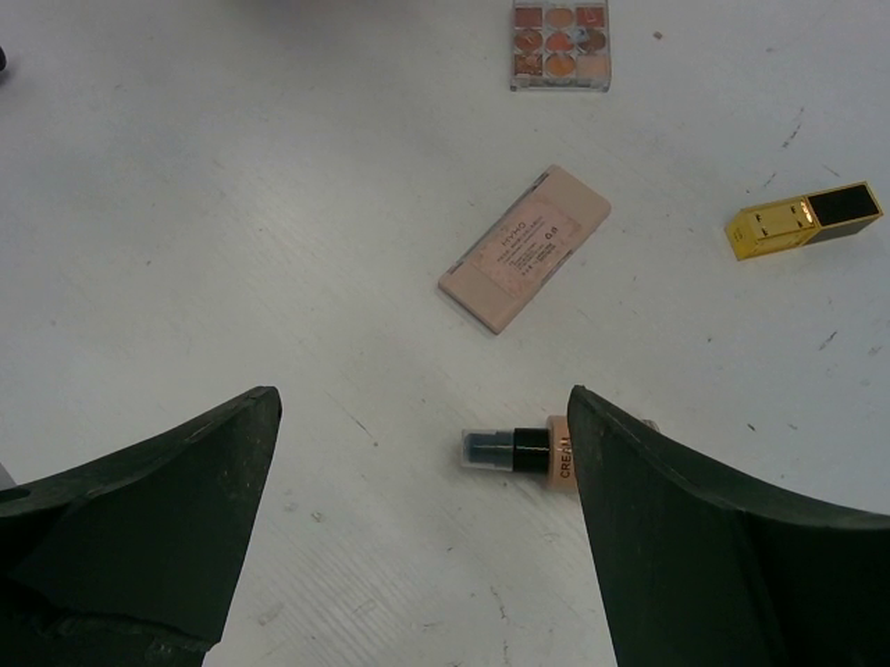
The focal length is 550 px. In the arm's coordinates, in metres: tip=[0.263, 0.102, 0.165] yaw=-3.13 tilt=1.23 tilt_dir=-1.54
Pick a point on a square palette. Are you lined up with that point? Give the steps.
Square palette: at (561, 40)
Where the gripper would land if it went straight down: (444, 467)
Offset right in the image ≈ 0.076 m
Offset up in the image ≈ 0.279 m
Image right, in the arm's axes = (cos(yaw), sin(yaw)) = (cos(-3.13), sin(-3.13)) = (-1.000, -0.012)
Image up, in the arm's axes = (-sin(yaw), cos(yaw)) = (0.012, -1.000)
Move = offset right · image right + offset up · image up = 0.076 · (-1.000, -0.012) + 0.279 · (0.012, -1.000) = (-0.073, -0.280) m
Goal = tip + move = (0.263, 0.102) + (-0.073, -0.280) = (0.190, -0.178) m
Distance to move = √((-0.073)² + (-0.280)²) = 0.289 m
Lined up (within 0.02 m)? 0.289 ≥ 0.02, so no
